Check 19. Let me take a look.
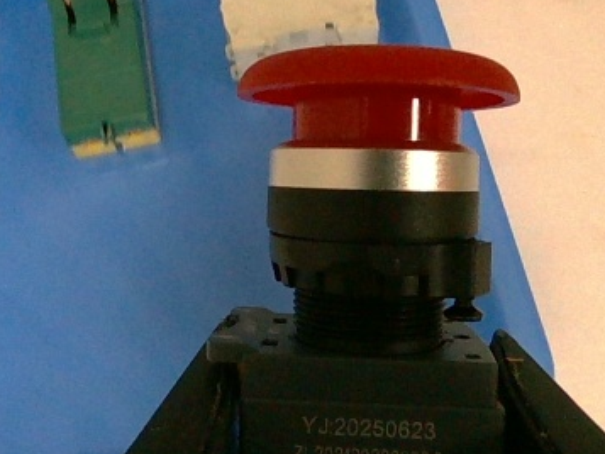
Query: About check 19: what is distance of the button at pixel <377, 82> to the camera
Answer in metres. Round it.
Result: 0.08 meters
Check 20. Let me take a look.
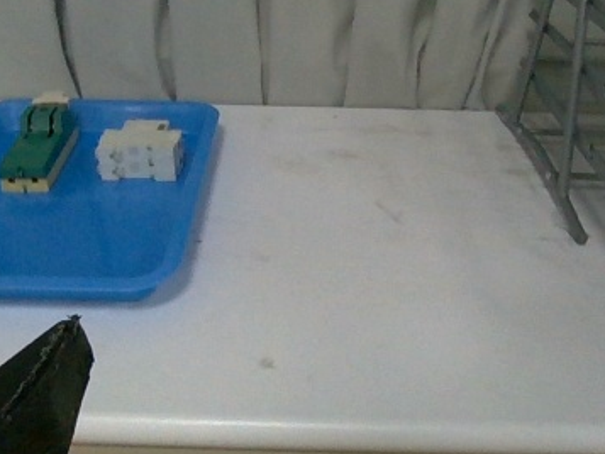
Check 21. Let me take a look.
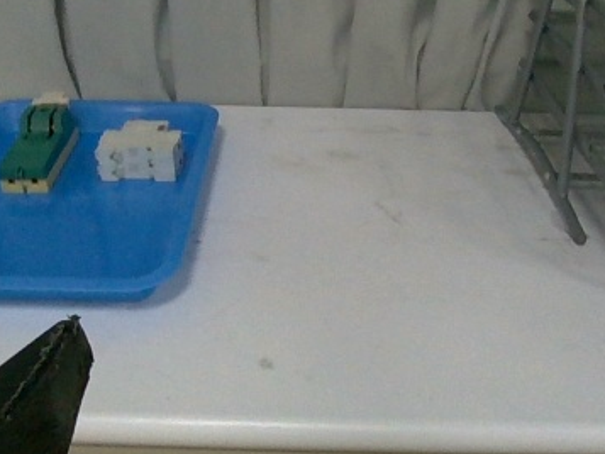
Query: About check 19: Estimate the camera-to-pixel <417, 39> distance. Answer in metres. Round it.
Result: 0.33 meters
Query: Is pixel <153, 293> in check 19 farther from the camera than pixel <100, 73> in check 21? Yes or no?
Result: no
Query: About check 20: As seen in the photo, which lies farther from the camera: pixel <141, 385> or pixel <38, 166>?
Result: pixel <38, 166>
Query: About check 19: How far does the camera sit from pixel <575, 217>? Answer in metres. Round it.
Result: 0.33 meters
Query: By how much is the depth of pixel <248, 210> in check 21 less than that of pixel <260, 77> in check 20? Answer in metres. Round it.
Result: 0.13 meters
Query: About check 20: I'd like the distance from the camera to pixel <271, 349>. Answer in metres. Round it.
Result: 0.47 meters
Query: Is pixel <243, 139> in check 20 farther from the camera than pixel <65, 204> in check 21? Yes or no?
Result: yes
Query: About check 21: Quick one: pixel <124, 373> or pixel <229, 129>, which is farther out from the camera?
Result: pixel <229, 129>
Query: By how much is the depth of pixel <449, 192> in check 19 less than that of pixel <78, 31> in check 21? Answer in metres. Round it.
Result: 0.62 meters
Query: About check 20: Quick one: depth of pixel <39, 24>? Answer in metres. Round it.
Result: 0.70 meters
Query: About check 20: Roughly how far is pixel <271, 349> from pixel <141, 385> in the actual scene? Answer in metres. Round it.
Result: 0.09 meters
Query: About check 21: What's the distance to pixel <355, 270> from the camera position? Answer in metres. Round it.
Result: 0.54 meters
